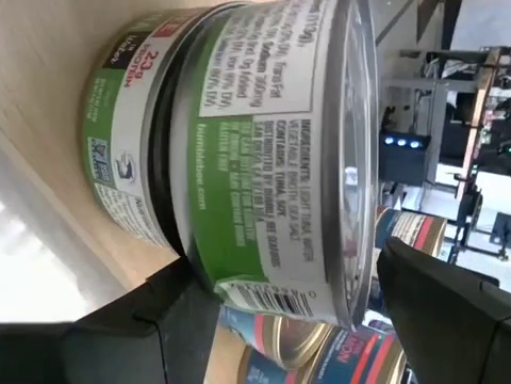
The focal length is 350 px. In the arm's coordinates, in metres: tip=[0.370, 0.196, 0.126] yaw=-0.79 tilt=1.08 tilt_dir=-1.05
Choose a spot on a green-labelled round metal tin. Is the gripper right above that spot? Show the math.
Green-labelled round metal tin: at (242, 160)
Spot straight below the gripper: (77, 173)
Error right in the picture ≈ -0.026 m (measured parallel to the ground, though from here the point appears right of the landing spot)
Error up in the picture ≈ 0.045 m
Picture right, in the arm's axes = (cos(yaw), sin(yaw)) = (cos(-0.79), sin(-0.79)) = (0.704, -0.710)
Picture up, in the arm's axes = (-sin(yaw), cos(yaw)) = (0.710, 0.704)
Move = error right × picture right + error up × picture up = -0.026 × (0.704, -0.710) + 0.045 × (0.710, 0.704) = (0.014, 0.050) m
New position = tip + move = (0.370, 0.196) + (0.014, 0.050) = (0.384, 0.246) m
Distance to move = √(0.014² + 0.050²) = 0.052 m
Lined up (within 0.02 m)? 0.052 ≥ 0.02, so no
